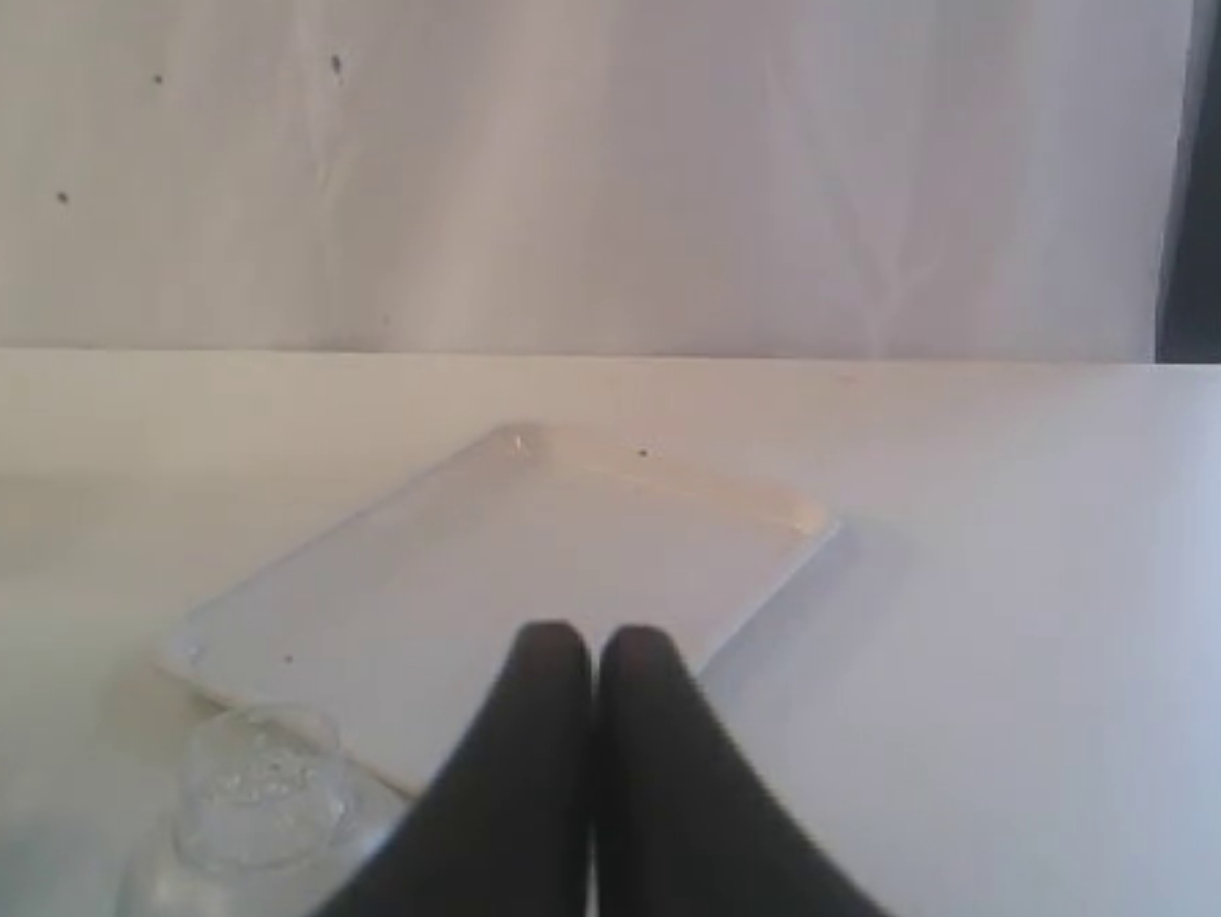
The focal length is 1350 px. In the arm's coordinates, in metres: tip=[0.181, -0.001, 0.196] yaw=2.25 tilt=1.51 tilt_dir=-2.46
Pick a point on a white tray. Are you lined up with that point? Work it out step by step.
White tray: at (524, 557)
Where the gripper would land if it went straight down: below the image
Error right in the image ≈ -0.026 m
Error up in the image ≈ 0.385 m
Image right, in the arm's axes = (cos(yaw), sin(yaw)) = (cos(2.25), sin(2.25)) = (-0.628, 0.778)
Image up, in the arm's axes = (-sin(yaw), cos(yaw)) = (-0.778, -0.628)
Move = error right * image right + error up * image up = -0.026 * (-0.628, 0.778) + 0.385 * (-0.778, -0.628) = (-0.283, -0.262) m
Goal = tip + move = (0.181, -0.001) + (-0.283, -0.262) = (-0.102, -0.263) m
Distance to move = sqrt((-0.283)^2 + (-0.262)^2) = 0.386 m
Lined up (within 0.02 m)? 0.386 >= 0.02, so no
